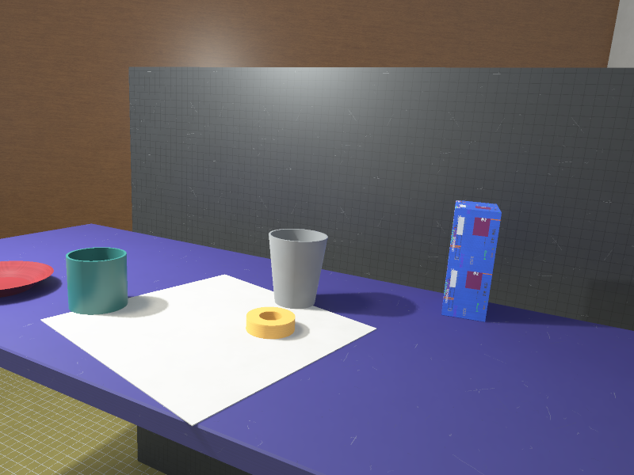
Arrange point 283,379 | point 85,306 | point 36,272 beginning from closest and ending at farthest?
point 283,379, point 85,306, point 36,272

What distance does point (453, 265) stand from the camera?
72.0 centimetres

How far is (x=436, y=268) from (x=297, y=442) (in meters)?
0.647

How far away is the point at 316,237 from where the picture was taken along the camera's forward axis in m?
0.762

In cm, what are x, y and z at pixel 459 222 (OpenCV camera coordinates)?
(21.3, -2.3, 70.5)

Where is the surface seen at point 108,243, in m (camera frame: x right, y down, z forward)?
(-0.459, 0.013, 1.038)

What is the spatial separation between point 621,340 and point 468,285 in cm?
23.0

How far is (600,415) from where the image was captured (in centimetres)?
49.0

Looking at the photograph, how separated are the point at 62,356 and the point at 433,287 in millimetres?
714

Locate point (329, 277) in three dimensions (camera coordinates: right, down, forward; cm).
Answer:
(2.3, 7.6, 89.6)

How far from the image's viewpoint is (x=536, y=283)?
2.992 feet

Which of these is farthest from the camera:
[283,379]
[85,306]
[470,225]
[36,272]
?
[36,272]

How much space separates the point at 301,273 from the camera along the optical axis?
2.311ft

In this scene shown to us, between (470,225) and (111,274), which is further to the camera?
(470,225)

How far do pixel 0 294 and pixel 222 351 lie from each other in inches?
14.55

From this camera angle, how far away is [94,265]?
2.099 feet

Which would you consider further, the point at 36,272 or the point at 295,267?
the point at 36,272

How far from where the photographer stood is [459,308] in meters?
0.730

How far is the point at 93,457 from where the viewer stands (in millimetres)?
1536

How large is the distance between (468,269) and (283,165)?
0.549m

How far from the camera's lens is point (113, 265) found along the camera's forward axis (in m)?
0.655

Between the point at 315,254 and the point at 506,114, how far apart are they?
1.562 ft
